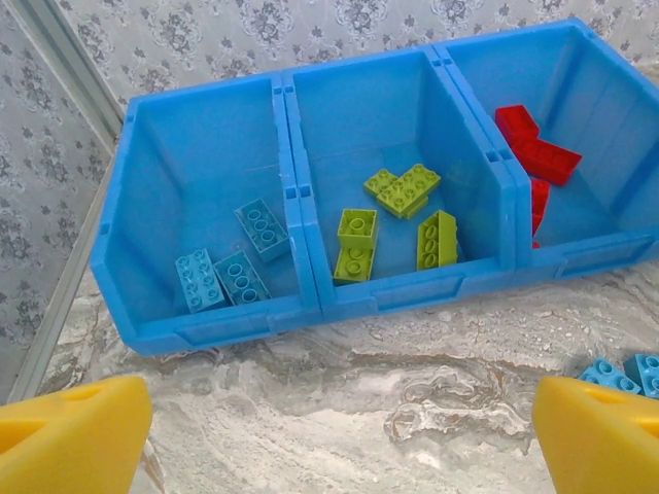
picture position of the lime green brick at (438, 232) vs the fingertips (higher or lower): higher
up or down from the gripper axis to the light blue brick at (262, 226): down
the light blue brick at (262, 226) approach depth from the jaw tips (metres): 0.31
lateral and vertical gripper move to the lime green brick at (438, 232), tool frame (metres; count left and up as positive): -0.09, -0.07
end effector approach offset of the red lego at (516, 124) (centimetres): 40
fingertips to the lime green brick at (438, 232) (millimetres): 296
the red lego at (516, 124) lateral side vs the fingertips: right
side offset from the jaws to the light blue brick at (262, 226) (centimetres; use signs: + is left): 8
